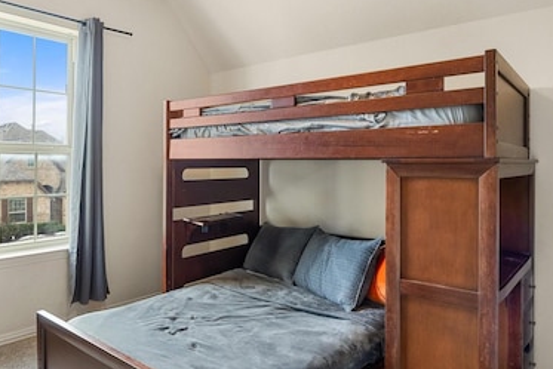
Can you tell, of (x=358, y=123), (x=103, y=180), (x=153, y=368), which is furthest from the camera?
(x=103, y=180)

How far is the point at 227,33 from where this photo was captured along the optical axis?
3668 mm

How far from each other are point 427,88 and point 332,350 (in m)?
1.22

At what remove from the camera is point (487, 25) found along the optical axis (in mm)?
2772

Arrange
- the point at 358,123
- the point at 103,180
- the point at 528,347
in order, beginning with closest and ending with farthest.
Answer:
the point at 358,123, the point at 528,347, the point at 103,180

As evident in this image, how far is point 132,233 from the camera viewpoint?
3.46m

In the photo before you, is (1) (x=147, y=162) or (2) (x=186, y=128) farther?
(1) (x=147, y=162)

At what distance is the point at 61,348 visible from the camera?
2.01 meters

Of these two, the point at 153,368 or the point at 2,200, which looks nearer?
the point at 153,368

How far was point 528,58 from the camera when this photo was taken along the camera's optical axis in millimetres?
2652

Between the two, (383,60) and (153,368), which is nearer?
(153,368)

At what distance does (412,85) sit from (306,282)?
146 centimetres

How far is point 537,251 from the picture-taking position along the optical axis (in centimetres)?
268

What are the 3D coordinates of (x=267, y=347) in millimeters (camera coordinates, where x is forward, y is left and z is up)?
(1970, 52, -723)

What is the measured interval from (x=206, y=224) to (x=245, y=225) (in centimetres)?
62

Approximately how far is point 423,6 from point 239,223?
6.65 ft

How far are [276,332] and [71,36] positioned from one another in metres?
2.59

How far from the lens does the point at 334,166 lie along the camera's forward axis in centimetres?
336

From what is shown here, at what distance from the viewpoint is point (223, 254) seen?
3357mm

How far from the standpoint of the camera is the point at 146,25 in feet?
11.4

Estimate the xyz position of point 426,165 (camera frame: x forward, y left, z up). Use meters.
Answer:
(1.91, -0.61, 0.09)

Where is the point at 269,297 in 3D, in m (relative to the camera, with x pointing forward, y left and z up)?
(2.68, 0.06, -0.68)

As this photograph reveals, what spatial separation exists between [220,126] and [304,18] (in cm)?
125
